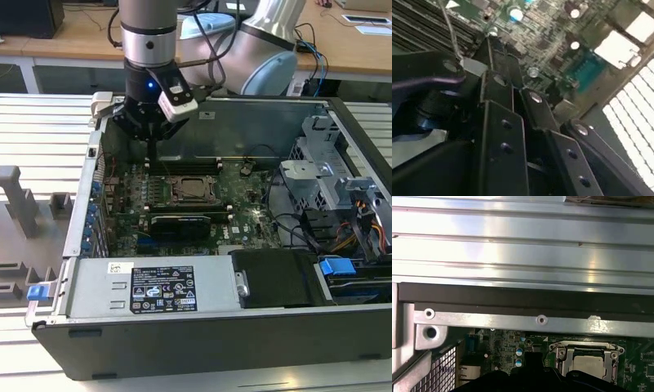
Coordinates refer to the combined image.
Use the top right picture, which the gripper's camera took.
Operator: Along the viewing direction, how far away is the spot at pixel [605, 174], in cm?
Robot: 10.8 centimeters.
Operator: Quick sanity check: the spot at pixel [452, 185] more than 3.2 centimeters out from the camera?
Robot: Yes.
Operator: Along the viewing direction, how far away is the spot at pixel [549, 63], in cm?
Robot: 23.4 centimeters.
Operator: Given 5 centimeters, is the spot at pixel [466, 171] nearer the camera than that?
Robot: No.
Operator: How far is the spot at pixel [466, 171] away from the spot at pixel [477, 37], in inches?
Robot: 5.6 inches.
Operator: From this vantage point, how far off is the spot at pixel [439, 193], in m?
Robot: 0.068 meters.
